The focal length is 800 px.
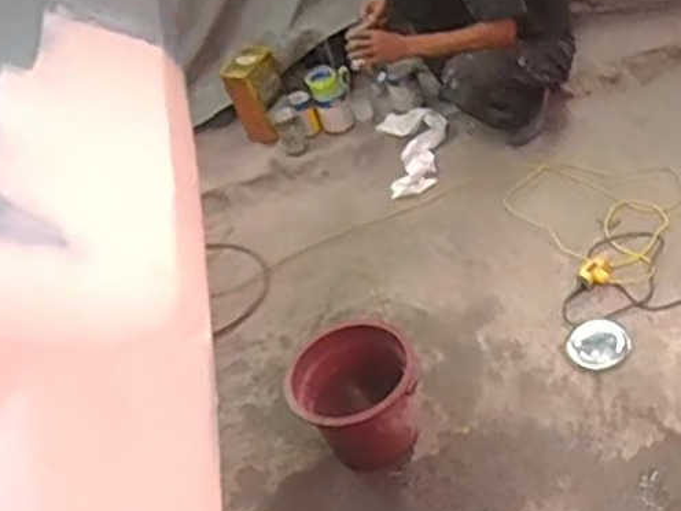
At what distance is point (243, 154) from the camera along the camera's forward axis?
260.5 centimetres

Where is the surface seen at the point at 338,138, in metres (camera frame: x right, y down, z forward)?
(0.006, -0.351, 2.506)

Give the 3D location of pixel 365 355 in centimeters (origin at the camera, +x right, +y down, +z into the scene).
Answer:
(5.5, 20.5, 164.7)

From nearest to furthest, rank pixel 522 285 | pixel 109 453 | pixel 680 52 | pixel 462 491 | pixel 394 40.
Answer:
pixel 109 453
pixel 462 491
pixel 522 285
pixel 394 40
pixel 680 52

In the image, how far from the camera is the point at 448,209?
7.223 feet

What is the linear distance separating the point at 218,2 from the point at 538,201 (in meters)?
1.157

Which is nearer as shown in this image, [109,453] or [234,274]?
[109,453]

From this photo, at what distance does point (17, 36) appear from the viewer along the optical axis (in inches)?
24.03

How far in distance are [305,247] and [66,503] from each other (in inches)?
77.53

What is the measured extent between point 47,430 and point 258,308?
1.881 m

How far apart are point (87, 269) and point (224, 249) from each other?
1.934 metres

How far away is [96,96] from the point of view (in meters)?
0.583

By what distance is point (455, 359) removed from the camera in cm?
183.7

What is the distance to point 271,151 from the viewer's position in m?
2.567

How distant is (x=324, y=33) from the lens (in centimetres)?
253.5

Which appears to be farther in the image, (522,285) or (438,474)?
(522,285)

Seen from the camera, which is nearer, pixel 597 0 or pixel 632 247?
pixel 632 247

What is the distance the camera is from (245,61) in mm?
2436

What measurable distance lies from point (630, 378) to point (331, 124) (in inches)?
49.02

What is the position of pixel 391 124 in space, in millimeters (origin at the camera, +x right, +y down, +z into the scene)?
(165, -394, 2473)

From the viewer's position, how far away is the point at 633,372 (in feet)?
5.496

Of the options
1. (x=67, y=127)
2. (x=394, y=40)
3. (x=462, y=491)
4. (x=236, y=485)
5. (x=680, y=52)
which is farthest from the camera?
(x=680, y=52)

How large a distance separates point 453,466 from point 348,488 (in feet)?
0.990
